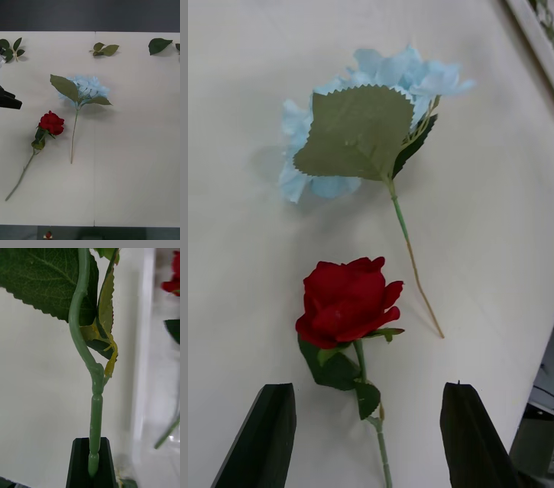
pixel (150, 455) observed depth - 10 inches
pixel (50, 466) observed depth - 14 inches
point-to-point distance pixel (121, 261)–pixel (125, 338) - 5 inches
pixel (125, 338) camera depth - 10 inches
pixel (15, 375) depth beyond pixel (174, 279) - 5 inches
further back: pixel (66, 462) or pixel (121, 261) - pixel (66, 462)
